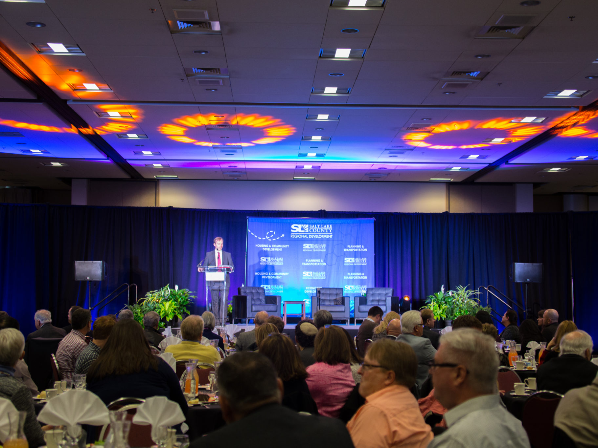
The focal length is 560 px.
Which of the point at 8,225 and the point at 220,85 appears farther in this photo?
the point at 8,225

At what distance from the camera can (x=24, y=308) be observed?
1278cm

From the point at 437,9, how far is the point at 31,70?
18.2ft

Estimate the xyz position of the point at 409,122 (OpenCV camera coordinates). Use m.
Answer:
(1.99, -1.82, 10.01)

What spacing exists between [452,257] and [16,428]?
536 inches

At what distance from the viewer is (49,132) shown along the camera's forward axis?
1063 centimetres

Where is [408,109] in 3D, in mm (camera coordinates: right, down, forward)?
(1823, -1906, 9271)

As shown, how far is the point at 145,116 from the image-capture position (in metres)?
9.90

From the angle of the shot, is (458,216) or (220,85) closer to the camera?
(220,85)

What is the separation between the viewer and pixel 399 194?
51.6ft

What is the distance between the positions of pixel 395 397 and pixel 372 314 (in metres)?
5.69

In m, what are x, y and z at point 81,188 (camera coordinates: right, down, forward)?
(-5.85, -0.96, 15.27)

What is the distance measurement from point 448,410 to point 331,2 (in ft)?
16.4

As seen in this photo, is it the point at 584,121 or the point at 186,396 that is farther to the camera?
the point at 584,121

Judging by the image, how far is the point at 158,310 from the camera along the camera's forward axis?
12.8 metres

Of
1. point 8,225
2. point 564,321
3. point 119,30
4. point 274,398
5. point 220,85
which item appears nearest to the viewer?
point 274,398

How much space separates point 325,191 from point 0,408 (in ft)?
44.7

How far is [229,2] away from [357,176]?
9.41 meters

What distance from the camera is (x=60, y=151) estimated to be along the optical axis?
39.9ft

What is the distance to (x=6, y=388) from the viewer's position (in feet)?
9.37

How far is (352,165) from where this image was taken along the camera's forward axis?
13758 mm

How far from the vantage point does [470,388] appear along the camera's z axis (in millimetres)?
1720

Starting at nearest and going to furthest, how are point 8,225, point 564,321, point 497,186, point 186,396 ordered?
1. point 186,396
2. point 564,321
3. point 8,225
4. point 497,186
